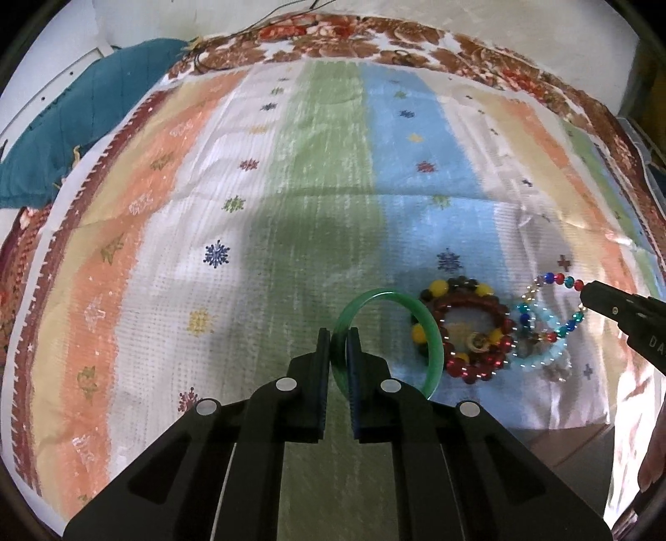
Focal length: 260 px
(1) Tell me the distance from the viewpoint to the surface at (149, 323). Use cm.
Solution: 15.8 centimeters, roughly.
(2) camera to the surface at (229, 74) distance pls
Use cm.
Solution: Looks like 37.9 centimeters.
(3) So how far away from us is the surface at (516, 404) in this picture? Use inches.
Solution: Around 5.6 inches.
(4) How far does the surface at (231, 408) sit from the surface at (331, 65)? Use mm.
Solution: About 545 millimeters.
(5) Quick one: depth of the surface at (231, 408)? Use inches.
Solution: Around 2.8 inches.
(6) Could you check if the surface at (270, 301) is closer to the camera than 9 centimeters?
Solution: No
